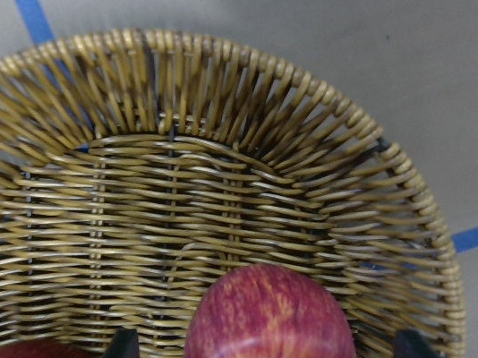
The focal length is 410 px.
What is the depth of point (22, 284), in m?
0.19
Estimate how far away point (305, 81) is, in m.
0.14
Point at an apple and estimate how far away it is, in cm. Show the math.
Location: (270, 350)
Opposite edges: (186, 341), (353, 341)
Apparent size = 353 − 186 = 167 px
Physical size ≈ 5.6 cm
Depth = focal length × physical size / apparent size = 410 × 5.6 / 167 = 13.7 cm
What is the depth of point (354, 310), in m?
0.19
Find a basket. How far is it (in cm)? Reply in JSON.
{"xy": [117, 166], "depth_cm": 17.8}
